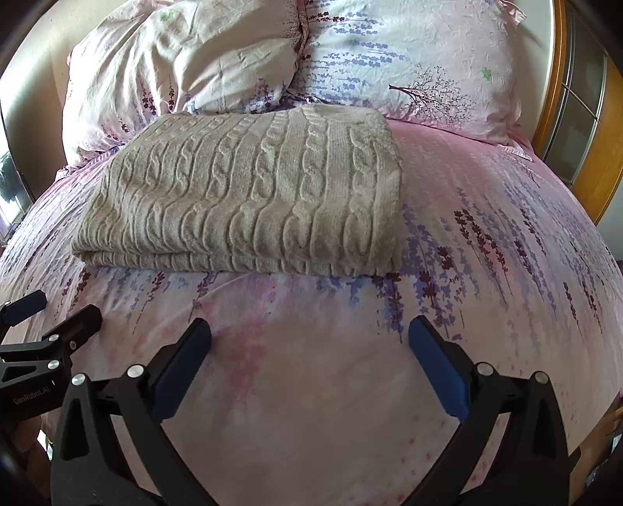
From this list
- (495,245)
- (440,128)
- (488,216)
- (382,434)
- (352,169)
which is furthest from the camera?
(440,128)

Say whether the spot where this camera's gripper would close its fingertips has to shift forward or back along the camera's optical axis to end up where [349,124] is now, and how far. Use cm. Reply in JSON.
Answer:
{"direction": "forward", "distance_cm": 2.3}

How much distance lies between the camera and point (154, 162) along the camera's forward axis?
14.2cm

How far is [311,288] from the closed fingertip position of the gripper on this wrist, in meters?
0.018

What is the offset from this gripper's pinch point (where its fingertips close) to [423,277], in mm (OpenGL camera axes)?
(68, 22, -5)

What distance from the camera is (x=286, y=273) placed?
0.450ft

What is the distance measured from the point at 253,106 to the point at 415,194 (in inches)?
10.02

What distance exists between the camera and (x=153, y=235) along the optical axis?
0.113m

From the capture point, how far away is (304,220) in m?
0.104

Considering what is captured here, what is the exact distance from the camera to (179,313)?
0.116 meters

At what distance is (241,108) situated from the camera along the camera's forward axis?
0.949 feet

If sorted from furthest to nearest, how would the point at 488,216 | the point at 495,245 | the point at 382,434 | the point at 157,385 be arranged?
1. the point at 488,216
2. the point at 495,245
3. the point at 382,434
4. the point at 157,385

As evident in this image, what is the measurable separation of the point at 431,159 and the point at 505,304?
19.3cm

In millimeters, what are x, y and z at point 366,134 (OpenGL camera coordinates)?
(37, 80, -143)

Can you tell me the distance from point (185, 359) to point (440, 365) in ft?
0.323

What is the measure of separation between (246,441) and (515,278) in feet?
0.648

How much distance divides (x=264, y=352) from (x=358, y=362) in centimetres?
4.3

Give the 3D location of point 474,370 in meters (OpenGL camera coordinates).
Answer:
(0.056, -0.040, -0.060)

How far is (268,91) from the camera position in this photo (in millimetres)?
279

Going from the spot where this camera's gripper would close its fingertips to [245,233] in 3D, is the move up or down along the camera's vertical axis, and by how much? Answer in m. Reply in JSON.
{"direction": "up", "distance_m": 0.046}

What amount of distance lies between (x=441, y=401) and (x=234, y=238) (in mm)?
114

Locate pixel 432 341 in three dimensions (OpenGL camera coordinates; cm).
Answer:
(4.9, -3.5, -8.3)

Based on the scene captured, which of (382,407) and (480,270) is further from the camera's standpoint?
(480,270)

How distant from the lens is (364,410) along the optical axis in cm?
8.5

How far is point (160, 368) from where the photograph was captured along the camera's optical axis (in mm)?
64

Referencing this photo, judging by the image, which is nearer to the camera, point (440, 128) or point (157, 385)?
point (157, 385)

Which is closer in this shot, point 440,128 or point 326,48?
point 326,48
